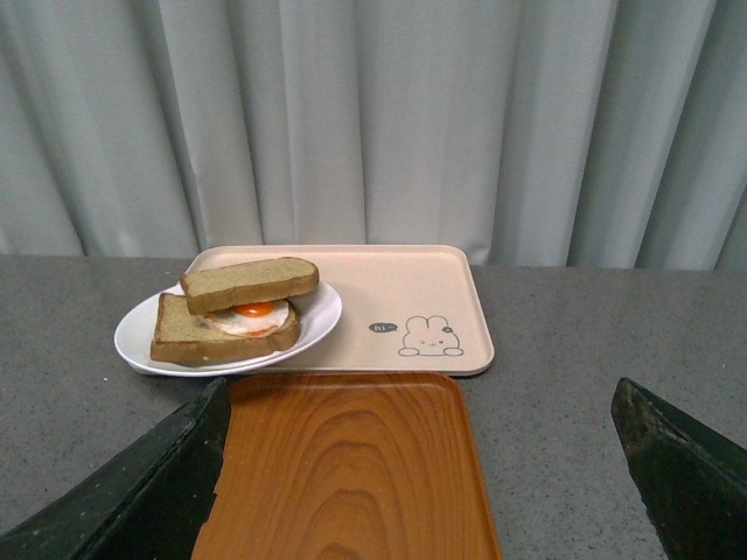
(1) Please, the length of the bread @ (271, 279)?
(A) 202 mm (B) 313 mm (C) 130 mm (D) 84 mm
Solution: C
(2) how far away is the plate @ (320, 308) from the camera in this shot
(A) 528 mm (B) 361 mm
Solution: A
(3) So how far away from us is the bread @ (271, 279) in this picture?
(A) 468 mm (B) 805 mm (C) 273 mm
Solution: A
